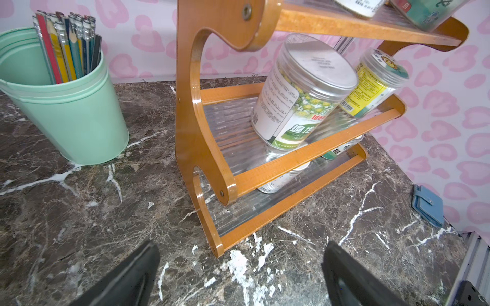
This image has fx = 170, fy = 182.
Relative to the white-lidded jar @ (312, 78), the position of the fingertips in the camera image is lower.
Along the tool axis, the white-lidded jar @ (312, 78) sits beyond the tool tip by 4 in.
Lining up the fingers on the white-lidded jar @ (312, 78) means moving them 3 in to the right and 3 in up.
